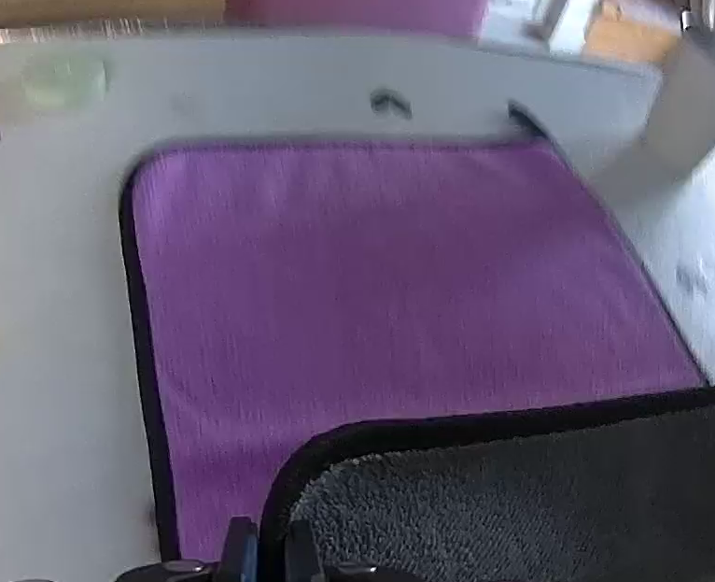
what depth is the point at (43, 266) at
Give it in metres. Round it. Roughly 0.29 metres from the viewpoint.
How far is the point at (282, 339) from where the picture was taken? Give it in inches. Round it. Roughly 12 inches from the viewpoint.
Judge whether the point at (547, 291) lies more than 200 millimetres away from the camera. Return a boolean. True
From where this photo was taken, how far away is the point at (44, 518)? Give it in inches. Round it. Close to 9 inches.
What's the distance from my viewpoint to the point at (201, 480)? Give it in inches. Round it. The camera is 10 inches from the point at (201, 480).
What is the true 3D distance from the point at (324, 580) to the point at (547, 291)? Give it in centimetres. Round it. Roughly 28 centimetres.
